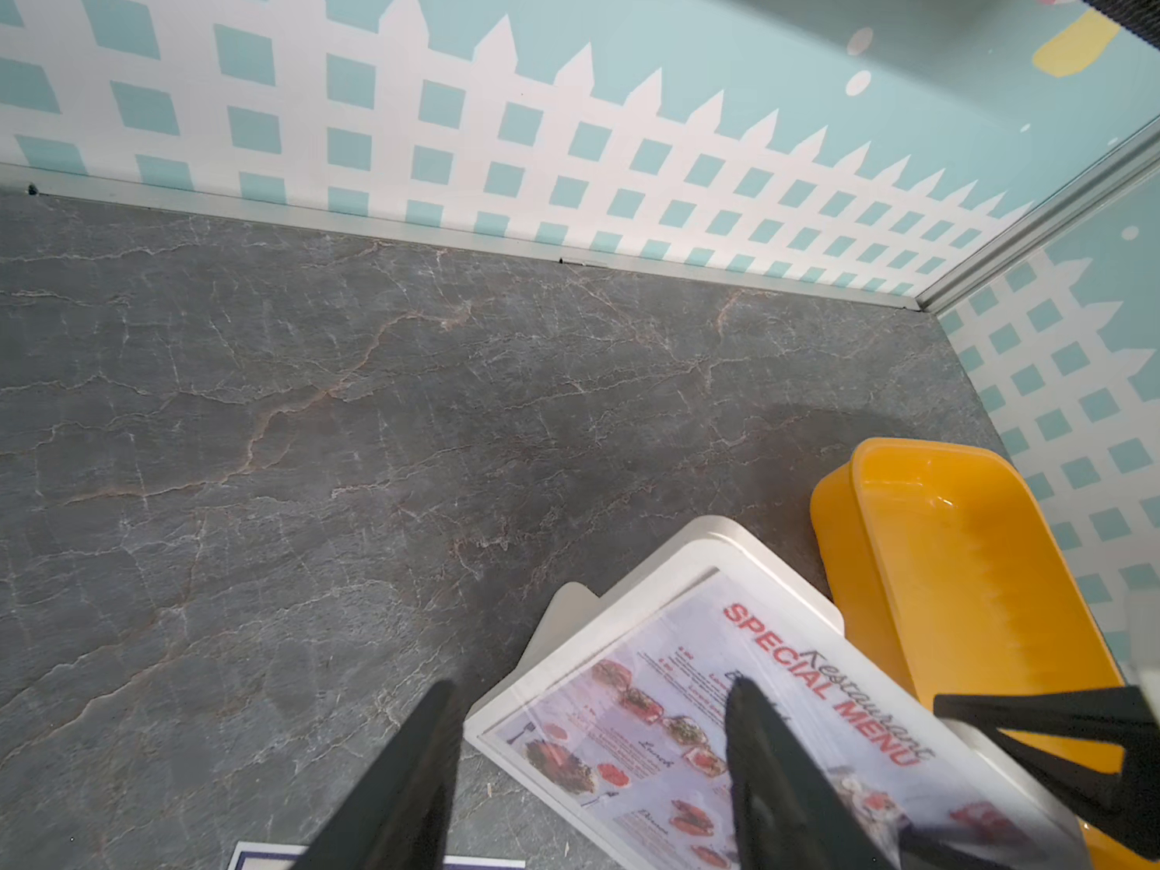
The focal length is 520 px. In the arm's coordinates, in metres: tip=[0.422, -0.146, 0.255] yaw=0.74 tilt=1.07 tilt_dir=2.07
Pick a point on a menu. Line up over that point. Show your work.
Menu: at (616, 734)
Where the gripper would land: (410, 739)
Error right in the picture ≈ 0.067 m
Error up in the picture ≈ 0.000 m
Picture right, in the arm's axes = (cos(yaw), sin(yaw)) = (cos(0.74), sin(0.74)) = (0.738, 0.674)
Picture up, in the arm's axes = (-sin(yaw), cos(yaw)) = (-0.674, 0.738)
Move = error right × picture right + error up × picture up = 0.067 × (0.738, 0.674) + 0.000 × (-0.674, 0.738) = (0.049, 0.045) m
New position = tip + move = (0.422, -0.146) + (0.049, 0.045) = (0.471, -0.101) m
Distance to move = √(0.049² + 0.045²) = 0.067 m
Lined up before moving (within 0.02 m)? 0.067 ≥ 0.02, so no
